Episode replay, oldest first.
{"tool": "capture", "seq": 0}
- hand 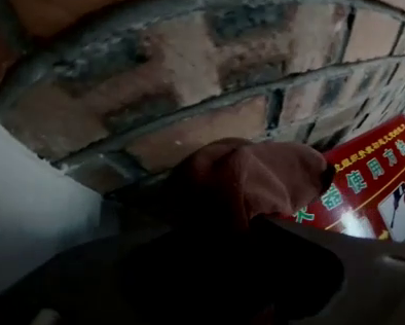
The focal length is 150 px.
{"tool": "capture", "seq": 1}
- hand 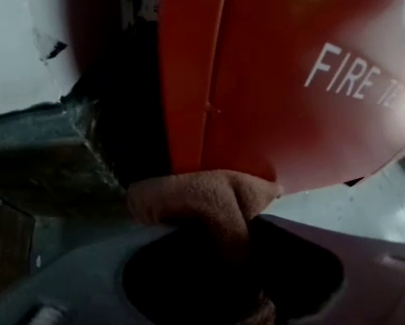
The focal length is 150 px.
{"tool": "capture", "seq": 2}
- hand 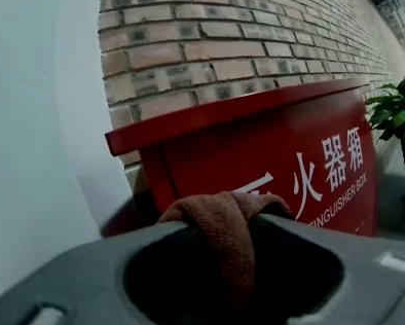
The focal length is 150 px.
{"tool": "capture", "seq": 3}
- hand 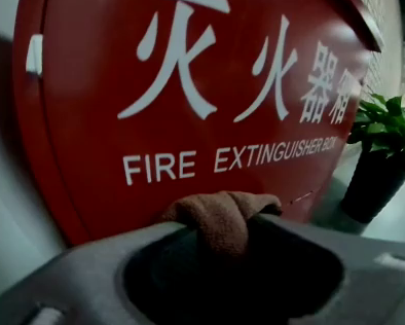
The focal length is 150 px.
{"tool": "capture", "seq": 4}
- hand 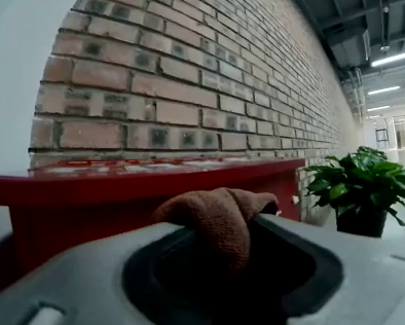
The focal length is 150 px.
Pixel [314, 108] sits 1.01 meters from the camera.
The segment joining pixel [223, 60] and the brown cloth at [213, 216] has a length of 0.50 meters.
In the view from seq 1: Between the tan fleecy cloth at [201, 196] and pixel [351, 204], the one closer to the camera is the tan fleecy cloth at [201, 196].
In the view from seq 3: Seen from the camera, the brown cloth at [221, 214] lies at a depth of 0.09 meters.
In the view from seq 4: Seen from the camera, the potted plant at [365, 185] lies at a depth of 0.40 meters.
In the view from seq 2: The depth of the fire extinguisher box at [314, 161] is 0.14 meters.
